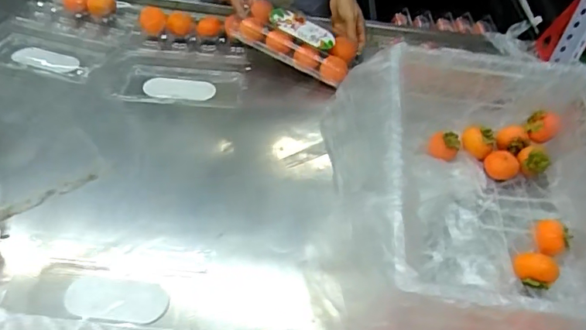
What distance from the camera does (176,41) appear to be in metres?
1.021

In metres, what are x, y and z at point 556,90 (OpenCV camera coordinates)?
(0.425, -0.120, 0.811)

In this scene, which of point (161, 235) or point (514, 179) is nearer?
point (161, 235)

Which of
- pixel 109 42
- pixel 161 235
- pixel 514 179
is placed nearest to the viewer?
pixel 161 235

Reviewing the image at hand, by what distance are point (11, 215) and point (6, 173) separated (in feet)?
0.324

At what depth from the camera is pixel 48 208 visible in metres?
0.742

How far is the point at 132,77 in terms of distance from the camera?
95.9 centimetres

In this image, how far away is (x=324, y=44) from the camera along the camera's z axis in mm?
1000

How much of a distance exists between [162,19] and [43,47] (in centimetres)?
24.3

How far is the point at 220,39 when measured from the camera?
1024mm

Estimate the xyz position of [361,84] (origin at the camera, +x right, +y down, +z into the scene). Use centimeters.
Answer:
(11.5, -13.6, 84.4)

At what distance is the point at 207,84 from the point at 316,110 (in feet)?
0.727

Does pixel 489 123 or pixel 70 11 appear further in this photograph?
pixel 70 11

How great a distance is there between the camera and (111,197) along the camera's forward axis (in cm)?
77.4

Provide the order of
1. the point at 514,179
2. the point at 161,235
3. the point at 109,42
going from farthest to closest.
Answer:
the point at 109,42 → the point at 514,179 → the point at 161,235

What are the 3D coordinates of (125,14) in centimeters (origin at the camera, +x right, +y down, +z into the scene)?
(-36.6, -32.7, 107.0)

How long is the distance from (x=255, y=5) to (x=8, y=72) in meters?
0.488

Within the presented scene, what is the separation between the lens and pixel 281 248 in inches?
28.87

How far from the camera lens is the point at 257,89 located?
3.366 feet

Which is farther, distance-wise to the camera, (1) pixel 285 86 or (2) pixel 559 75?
(1) pixel 285 86

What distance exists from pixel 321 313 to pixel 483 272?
0.812 feet

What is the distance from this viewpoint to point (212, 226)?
2.499 ft

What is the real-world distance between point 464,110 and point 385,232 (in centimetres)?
40.6
